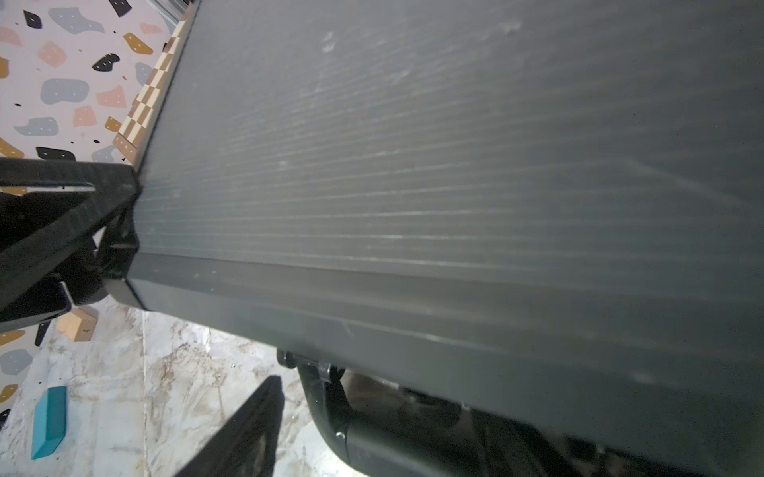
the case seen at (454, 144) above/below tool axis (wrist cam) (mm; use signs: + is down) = -78
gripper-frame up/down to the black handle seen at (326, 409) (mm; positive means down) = 43
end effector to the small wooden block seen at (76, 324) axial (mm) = 179
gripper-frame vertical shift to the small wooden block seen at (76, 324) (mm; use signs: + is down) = 145
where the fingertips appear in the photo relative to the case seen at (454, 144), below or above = below
